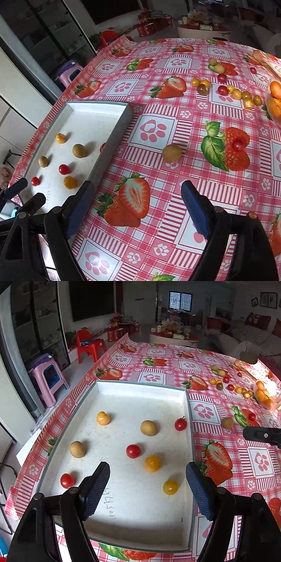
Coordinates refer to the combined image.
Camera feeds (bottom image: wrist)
How far off is the yellow fruit near <103, 418> from whoever took this picture? Reply in plain English.
9.2 inches from the camera.

Is the yellow tomato near <171, 487> or the red tomato near <133, 451> the nearer one? Reply in plain English.
The yellow tomato, by the look of it.

Ranking the white tray near <142, 386> and the point at <80, 421> by distance from the camera, which comes out farther? Reply in plain English.
the white tray near <142, 386>

The yellow tomato near <171, 487> from the yellow fruit near <103, 418>, distance? Reply in plain English.
They're about 6.3 inches apart.

